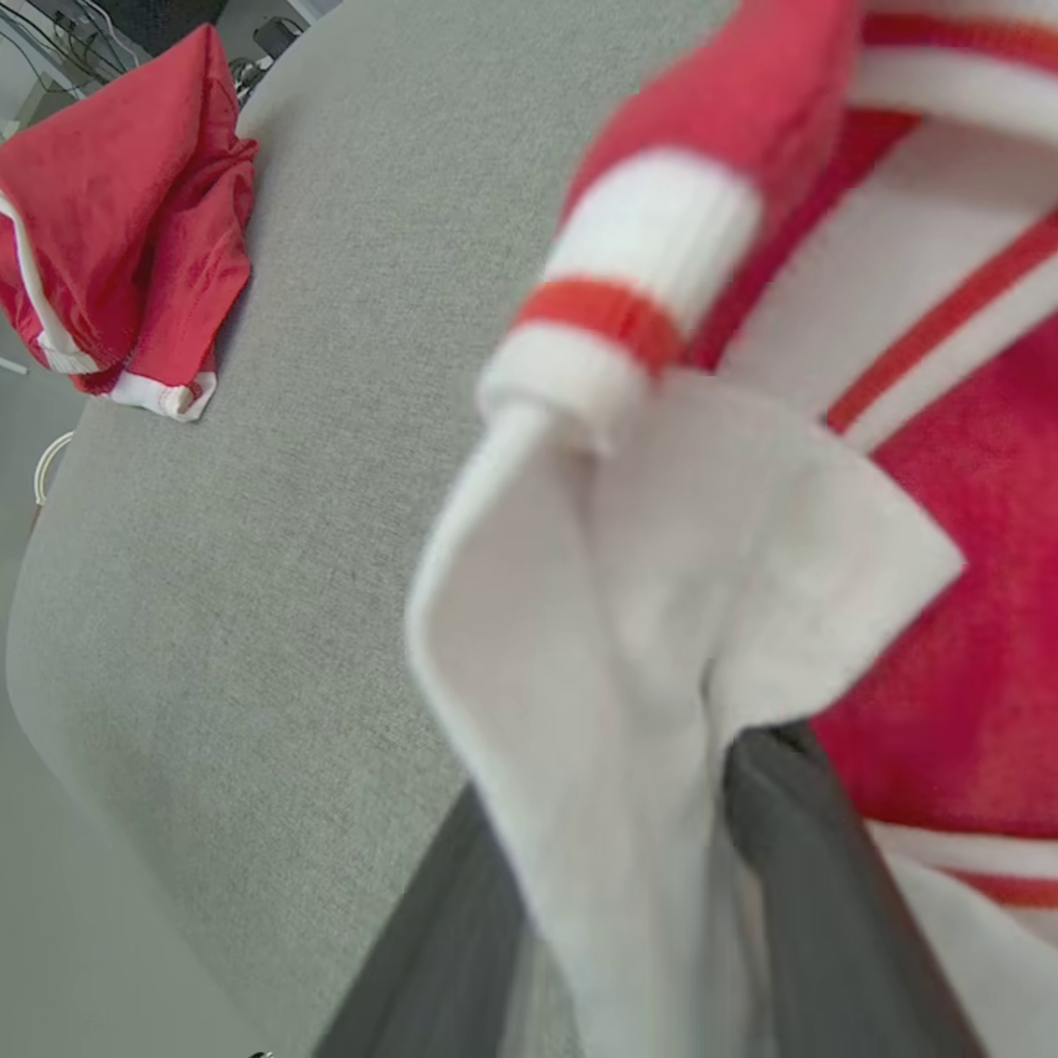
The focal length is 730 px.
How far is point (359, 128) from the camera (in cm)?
34.6
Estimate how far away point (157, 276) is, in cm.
32.0
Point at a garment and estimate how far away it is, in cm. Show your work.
Location: (106, 200)
Endpoints: (15, 328), (251, 191)
Apparent size = √((251 - 15)² + (328 - 191)²) = 273 px
True size ≈ 12.1 cm
Depth = focal length × true size / apparent size = 730 × 12.1 / 273 = 32.4 cm
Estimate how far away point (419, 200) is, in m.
0.288
